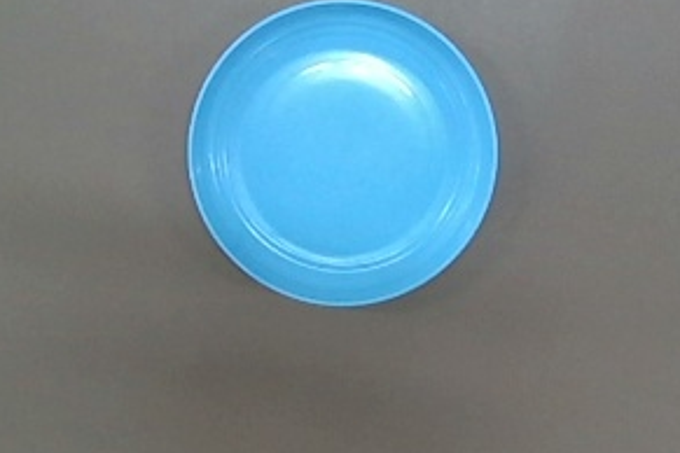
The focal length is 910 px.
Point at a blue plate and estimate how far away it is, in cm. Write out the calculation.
Pixel: (344, 131)
Endpoints: (190, 151), (496, 151)
Span in the image = 496 - 190 = 306 px
True span ≈ 19.6 cm
Depth = focal length · true span / span in the image = 910 · 19.6 / 306 = 58.3 cm
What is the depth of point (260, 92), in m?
0.586
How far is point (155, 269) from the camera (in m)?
0.615
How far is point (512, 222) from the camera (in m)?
0.614
